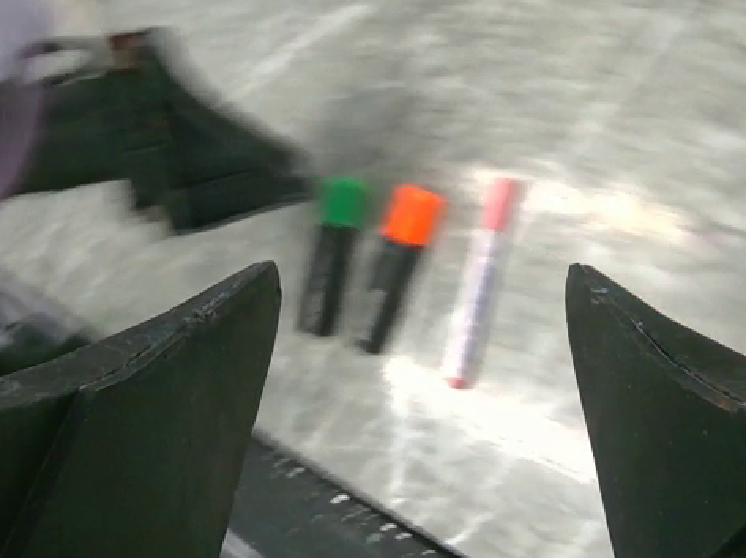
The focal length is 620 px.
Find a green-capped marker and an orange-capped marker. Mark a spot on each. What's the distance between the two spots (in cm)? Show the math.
Green-capped marker: at (343, 194), depth ≈ 40.8 cm
Orange-capped marker: at (414, 218), depth ≈ 37.4 cm
Offset in the image plane ≈ 5.0 cm
Depth offset = 40.8 - 37.4 = 3.4 cm
Straight-line distance = √(offset in the image plane² + depth offset²) = √(5.0² + 3.4²) = 6.0 cm
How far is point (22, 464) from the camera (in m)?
0.062
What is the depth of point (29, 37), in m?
0.715
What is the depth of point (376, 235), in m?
0.405
